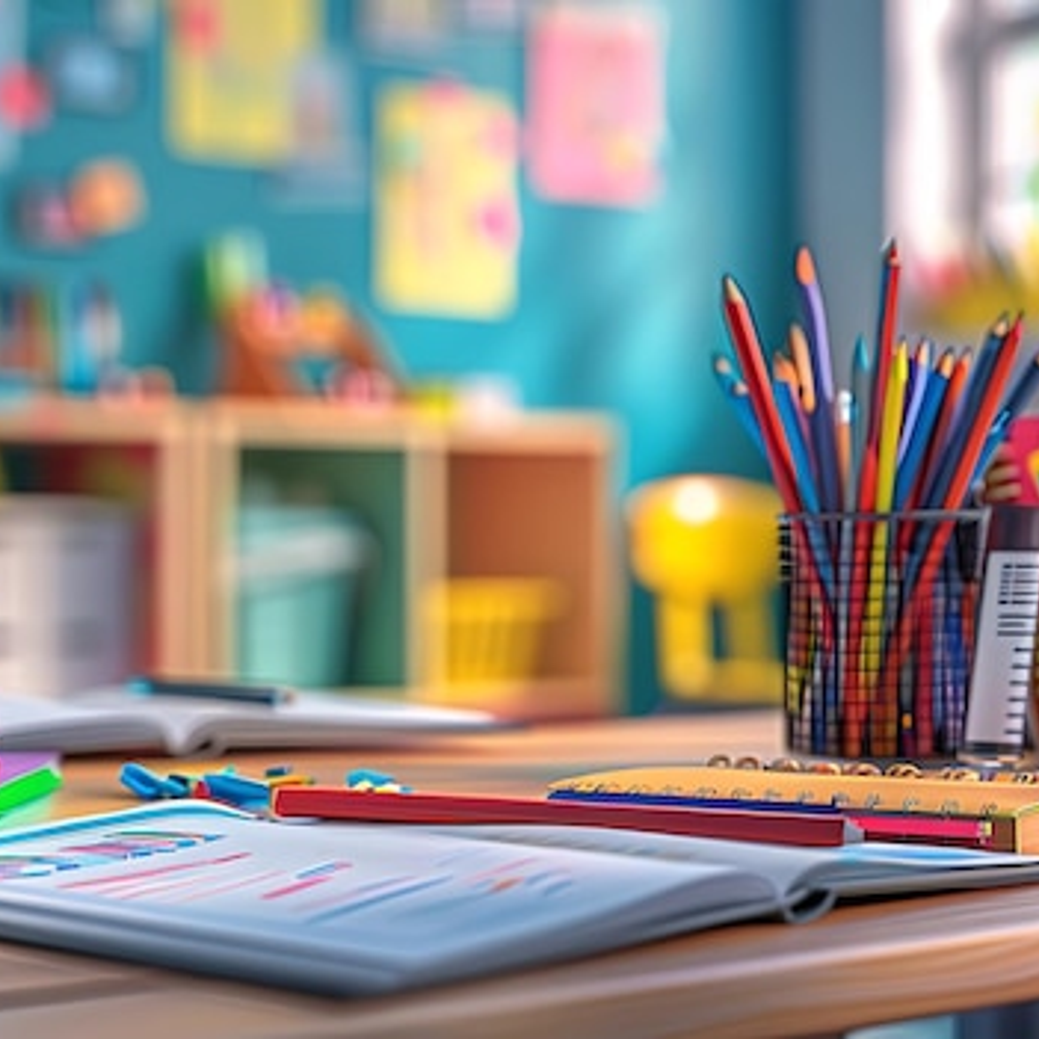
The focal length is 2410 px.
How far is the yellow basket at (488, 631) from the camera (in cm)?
414.1
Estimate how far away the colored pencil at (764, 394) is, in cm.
112.3
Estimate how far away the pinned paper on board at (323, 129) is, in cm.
427.0
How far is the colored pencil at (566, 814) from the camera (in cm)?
85.3
